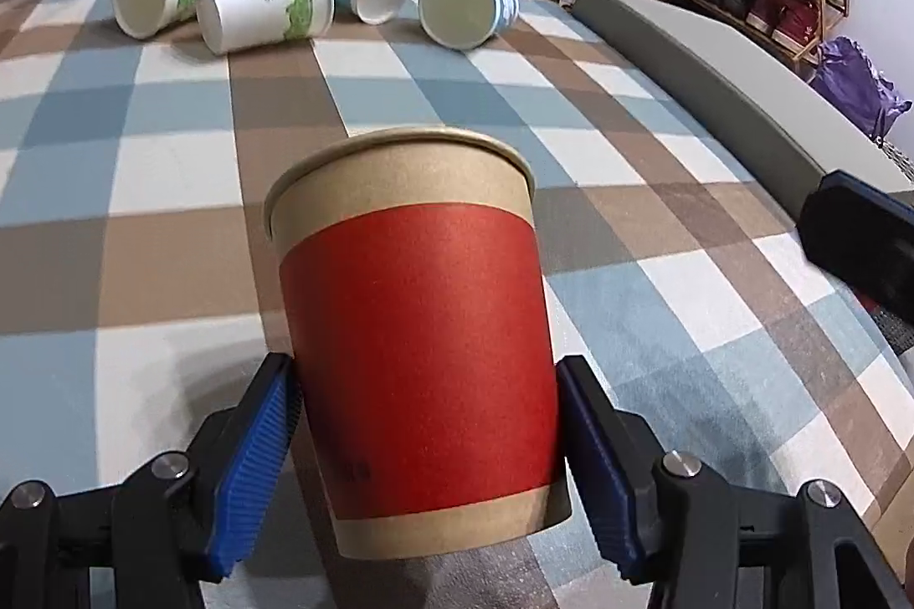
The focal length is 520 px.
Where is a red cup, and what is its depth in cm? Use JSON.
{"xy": [404, 237], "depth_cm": 9.8}
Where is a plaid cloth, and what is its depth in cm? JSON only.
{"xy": [28, 274], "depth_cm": 16.3}
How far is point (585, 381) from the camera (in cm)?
10.2
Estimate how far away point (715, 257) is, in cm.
28.0
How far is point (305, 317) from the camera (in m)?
0.103
